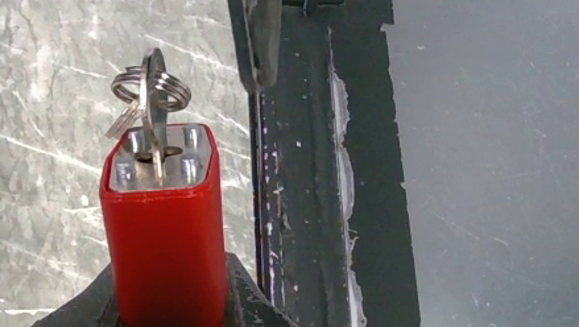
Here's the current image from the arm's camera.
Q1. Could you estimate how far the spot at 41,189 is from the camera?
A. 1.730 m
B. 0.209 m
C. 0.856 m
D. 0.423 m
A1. D

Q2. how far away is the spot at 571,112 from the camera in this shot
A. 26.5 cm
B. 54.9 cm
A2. B

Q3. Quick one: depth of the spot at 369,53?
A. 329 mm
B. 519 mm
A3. B

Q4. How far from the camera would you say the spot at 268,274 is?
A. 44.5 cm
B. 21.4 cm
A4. A

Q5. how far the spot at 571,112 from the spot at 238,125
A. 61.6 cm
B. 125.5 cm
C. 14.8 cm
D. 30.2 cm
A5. D

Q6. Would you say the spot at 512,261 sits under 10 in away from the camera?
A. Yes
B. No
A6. B

